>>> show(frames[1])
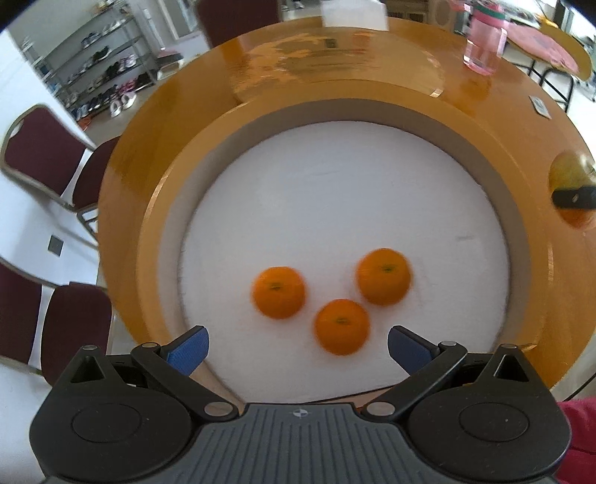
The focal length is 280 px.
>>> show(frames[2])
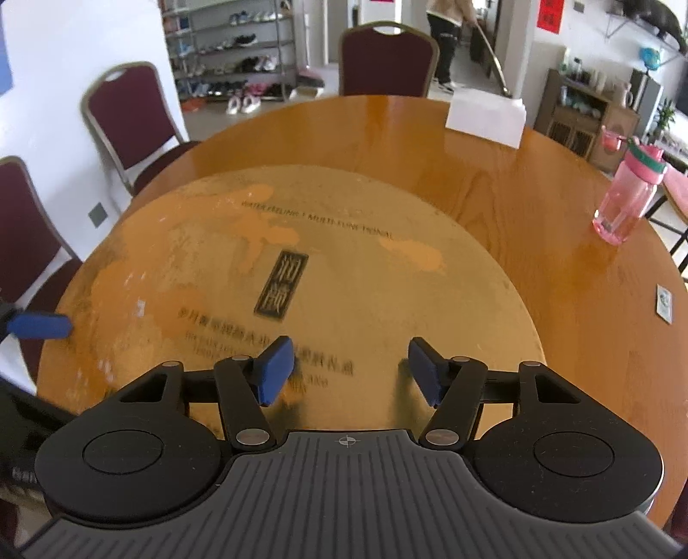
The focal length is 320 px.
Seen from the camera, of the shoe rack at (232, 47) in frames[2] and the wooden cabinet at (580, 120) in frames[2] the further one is the shoe rack.
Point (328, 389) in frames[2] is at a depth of 15.8 cm.
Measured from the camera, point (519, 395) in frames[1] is 5.2 cm away.
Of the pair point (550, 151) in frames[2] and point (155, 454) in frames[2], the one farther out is point (550, 151) in frames[2].
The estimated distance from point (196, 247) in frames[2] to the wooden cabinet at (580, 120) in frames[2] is 272.3 cm.
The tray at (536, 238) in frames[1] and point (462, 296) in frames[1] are 9.1 cm apart.
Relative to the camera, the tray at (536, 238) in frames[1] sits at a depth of 17.8 cm.
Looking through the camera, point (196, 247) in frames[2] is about 20.5 cm away.
